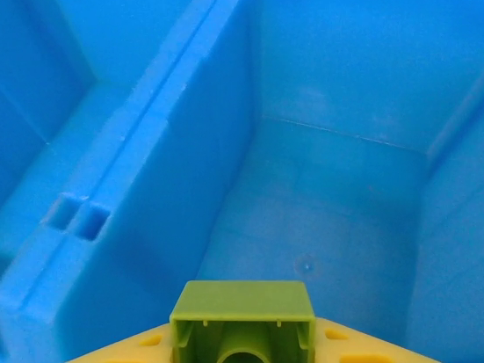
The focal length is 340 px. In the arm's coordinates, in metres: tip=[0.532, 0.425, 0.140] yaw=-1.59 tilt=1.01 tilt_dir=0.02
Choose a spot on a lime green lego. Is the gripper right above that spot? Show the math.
Lime green lego: at (244, 307)
Going straight down, the gripper lands at: (242, 338)
Gap right in the image ≈ 0.002 m
Gap up in the image ≈ 0.003 m
Image right, in the arm's axes = (cos(yaw), sin(yaw)) = (cos(-1.59), sin(-1.59)) = (-0.019, -1.000)
Image up, in the arm's axes = (-sin(yaw), cos(yaw)) = (1.000, -0.019)
Move = gap right · image right + gap up · image up = 0.002 · (-0.019, -1.000) + 0.003 · (1.000, -0.019) = (0.003, -0.002) m
New position = tip + move = (0.532, 0.425) + (0.003, -0.002) = (0.535, 0.423) m
Distance to move = √(0.003² + (-0.002)²) = 0.004 m
Lined up (within 0.02 m)? 0.004 < 0.02, so yes
